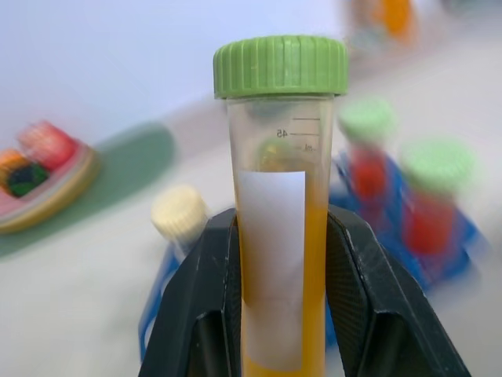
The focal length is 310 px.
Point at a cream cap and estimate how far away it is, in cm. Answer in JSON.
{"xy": [180, 217], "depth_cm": 19.2}
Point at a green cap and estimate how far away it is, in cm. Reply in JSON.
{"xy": [286, 64], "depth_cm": 6.5}
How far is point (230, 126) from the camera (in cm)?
8.0
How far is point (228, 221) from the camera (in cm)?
8.7
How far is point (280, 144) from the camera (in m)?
0.07
